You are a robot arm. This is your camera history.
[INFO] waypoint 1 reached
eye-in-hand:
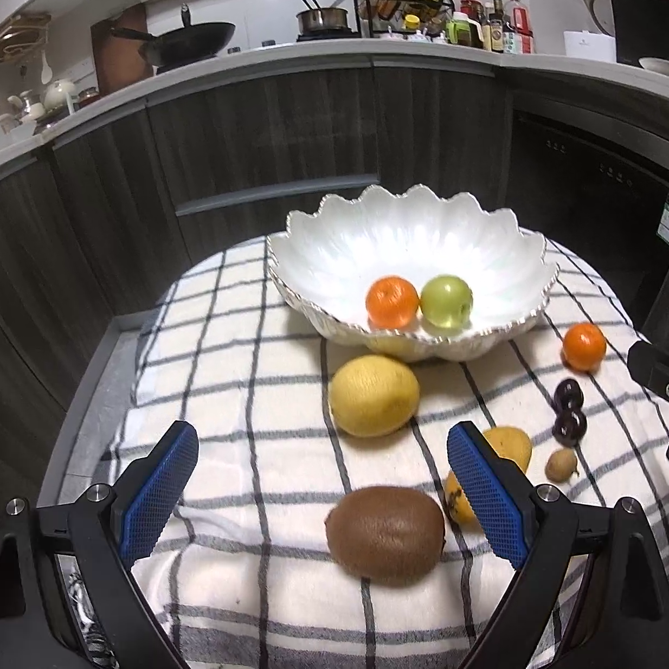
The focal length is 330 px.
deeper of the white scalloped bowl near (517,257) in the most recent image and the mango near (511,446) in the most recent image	white scalloped bowl
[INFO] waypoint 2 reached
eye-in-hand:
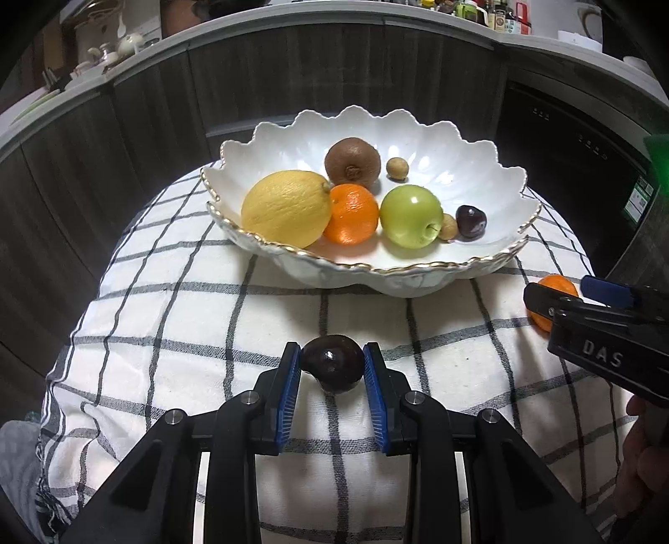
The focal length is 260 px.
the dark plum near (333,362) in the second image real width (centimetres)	2.8
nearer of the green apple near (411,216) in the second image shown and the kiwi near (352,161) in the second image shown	green apple
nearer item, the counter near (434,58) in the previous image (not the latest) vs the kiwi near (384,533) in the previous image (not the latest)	kiwi
